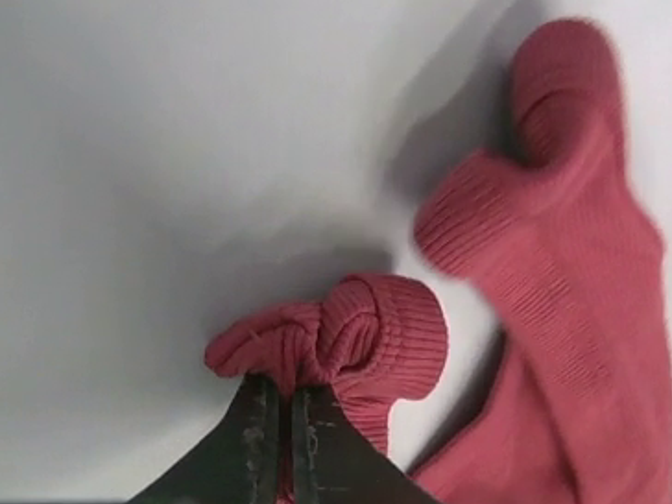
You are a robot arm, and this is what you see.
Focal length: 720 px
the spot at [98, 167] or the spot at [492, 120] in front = spot at [98, 167]
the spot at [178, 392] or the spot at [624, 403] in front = spot at [178, 392]
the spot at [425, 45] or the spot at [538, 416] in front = spot at [425, 45]
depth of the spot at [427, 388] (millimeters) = 158
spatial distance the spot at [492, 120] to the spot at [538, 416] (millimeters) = 86
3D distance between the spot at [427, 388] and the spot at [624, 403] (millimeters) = 79
